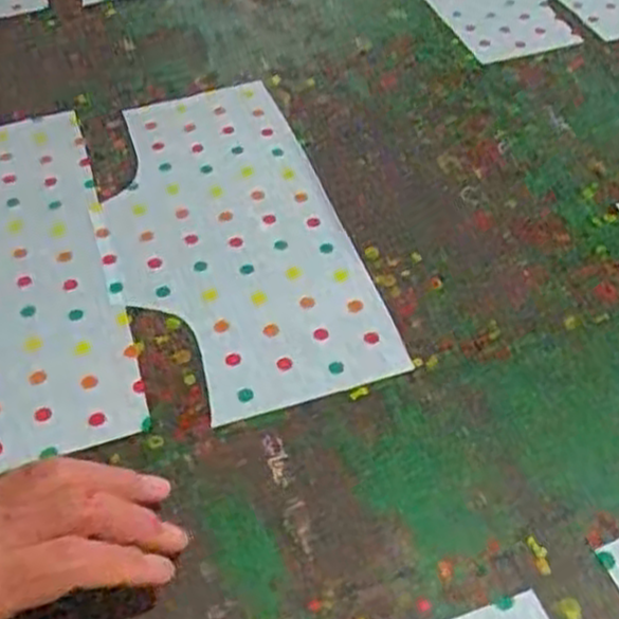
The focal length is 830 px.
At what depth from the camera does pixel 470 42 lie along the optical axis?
0.76 metres

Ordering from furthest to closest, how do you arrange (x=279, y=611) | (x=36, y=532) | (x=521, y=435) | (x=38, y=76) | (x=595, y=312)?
(x=38, y=76)
(x=595, y=312)
(x=521, y=435)
(x=279, y=611)
(x=36, y=532)

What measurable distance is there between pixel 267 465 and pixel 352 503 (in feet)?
0.17

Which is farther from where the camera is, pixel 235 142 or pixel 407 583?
pixel 235 142

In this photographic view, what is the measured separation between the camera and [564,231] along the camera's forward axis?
580mm

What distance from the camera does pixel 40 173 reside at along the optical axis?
658mm

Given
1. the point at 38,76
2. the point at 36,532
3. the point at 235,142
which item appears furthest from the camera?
the point at 38,76

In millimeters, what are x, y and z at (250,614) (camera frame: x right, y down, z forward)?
(-28, 148, 411)

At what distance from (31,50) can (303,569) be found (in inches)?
25.37

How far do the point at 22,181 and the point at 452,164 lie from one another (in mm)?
334

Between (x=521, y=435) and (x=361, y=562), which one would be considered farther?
(x=521, y=435)

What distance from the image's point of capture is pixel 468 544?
1.402ft

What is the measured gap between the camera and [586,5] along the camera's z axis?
796 millimetres

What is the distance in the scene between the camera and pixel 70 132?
0.69 m

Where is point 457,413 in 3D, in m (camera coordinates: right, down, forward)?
(0.086, 0.060, 0.481)

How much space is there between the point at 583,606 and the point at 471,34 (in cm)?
54.5

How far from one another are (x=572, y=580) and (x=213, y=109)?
0.47m

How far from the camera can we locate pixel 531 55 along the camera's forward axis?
75.0 cm

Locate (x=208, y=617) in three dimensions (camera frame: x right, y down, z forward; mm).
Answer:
(-48, 149, 412)

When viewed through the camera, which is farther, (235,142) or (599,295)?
(235,142)

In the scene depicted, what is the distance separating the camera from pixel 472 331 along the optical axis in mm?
521

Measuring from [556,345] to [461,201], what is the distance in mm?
146

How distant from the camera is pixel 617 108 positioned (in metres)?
0.68
